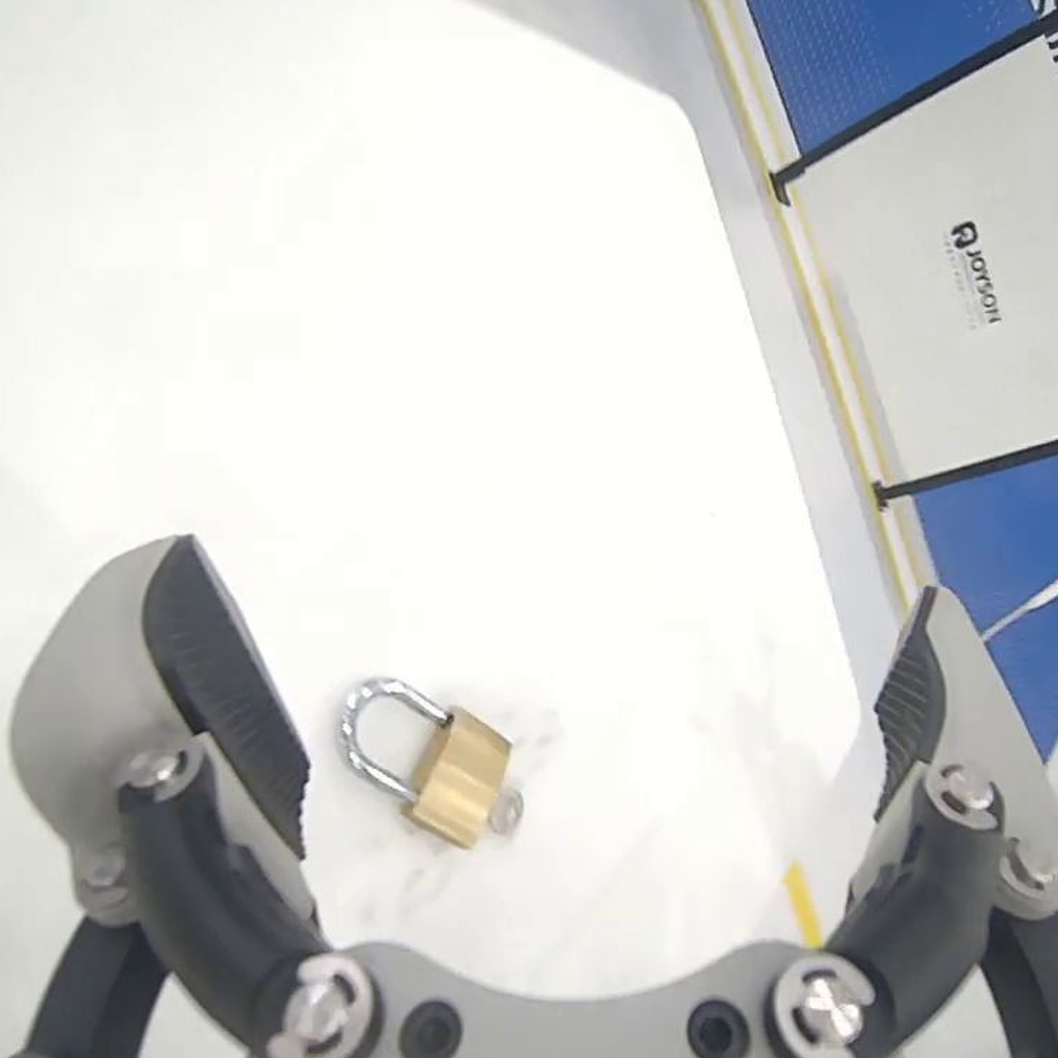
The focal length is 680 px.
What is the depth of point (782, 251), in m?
2.746
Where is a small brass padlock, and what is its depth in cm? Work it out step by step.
Location: (456, 791)
Opposite edges: (403, 803), (465, 711)
Size in pixels = √((465 - 403)² + (803 - 711)²) = 111 px
Physical size ≈ 4.1 cm
Distance from the camera = focal length × physical size / size in pixels = 680 × 4.1 / 111 = 25.1 cm
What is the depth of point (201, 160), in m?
0.234
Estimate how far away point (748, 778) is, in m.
0.468
